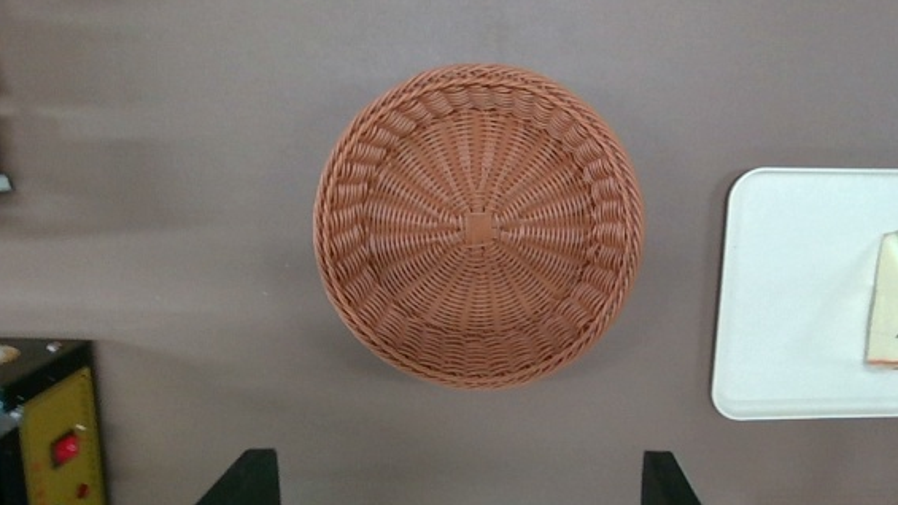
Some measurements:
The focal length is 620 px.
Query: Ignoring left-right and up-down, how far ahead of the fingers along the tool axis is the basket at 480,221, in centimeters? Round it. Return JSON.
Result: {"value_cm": 43}
